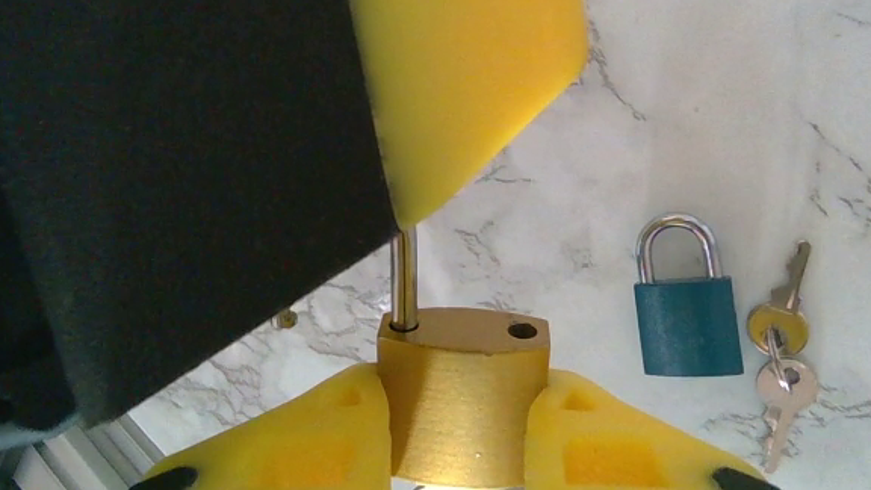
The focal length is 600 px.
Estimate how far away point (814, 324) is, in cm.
15.0
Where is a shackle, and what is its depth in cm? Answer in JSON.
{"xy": [667, 221], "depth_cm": 16.5}
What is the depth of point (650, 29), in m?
0.17
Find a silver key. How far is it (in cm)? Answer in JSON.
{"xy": [784, 403], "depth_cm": 15.2}
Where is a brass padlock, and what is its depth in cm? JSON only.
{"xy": [461, 369], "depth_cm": 8.3}
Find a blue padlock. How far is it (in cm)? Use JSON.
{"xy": [687, 315], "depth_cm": 15.2}
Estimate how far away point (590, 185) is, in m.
0.17
